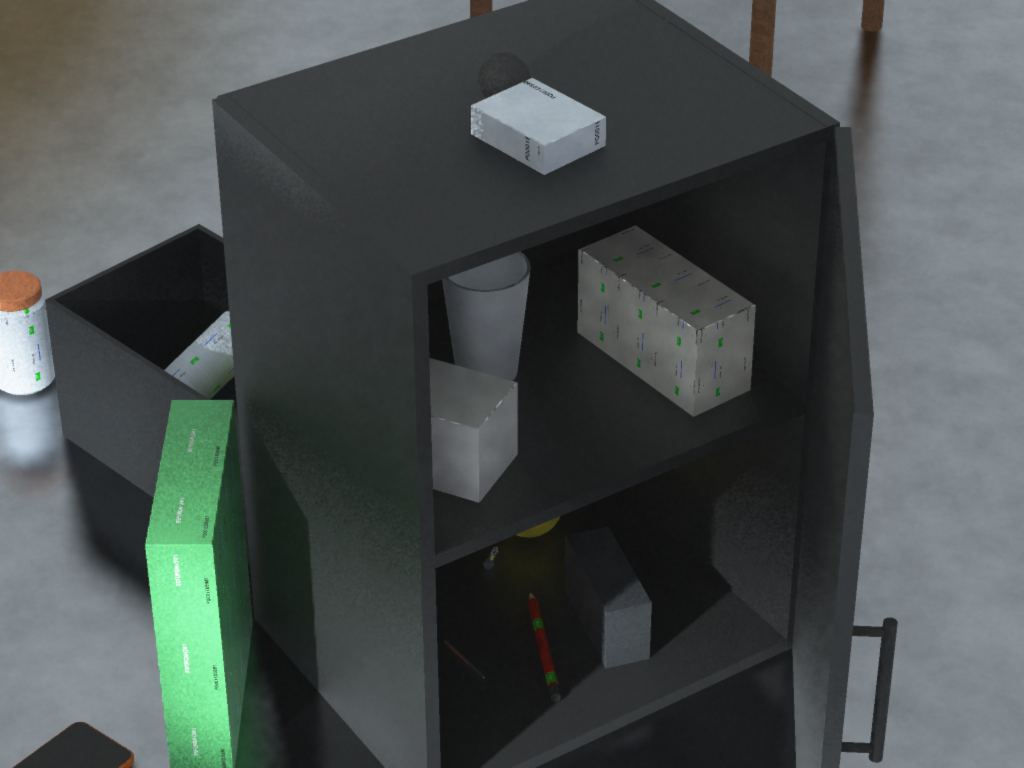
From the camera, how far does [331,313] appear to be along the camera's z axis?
6.719 feet

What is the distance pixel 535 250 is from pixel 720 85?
0.338 metres

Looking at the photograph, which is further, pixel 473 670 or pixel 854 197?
pixel 473 670

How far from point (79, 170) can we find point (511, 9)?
1019 millimetres

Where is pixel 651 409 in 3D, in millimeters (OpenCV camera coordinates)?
(121, 22, 2225)

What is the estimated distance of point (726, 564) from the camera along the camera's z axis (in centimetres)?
244.4

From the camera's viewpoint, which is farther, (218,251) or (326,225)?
(218,251)

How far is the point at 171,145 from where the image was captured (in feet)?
10.365

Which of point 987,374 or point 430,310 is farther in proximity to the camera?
point 987,374

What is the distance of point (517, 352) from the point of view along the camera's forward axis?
2.245m

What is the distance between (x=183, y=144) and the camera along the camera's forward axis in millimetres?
3161

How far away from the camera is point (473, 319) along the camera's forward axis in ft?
7.216

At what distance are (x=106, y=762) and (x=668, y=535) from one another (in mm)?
598

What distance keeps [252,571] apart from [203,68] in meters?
1.095

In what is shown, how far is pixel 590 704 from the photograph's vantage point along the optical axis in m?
2.324

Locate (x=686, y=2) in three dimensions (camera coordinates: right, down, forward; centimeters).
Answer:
(23.5, -51.4, 346.2)

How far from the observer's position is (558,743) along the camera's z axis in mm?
2283

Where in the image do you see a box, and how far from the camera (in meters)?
[665, 320], 2.196 meters
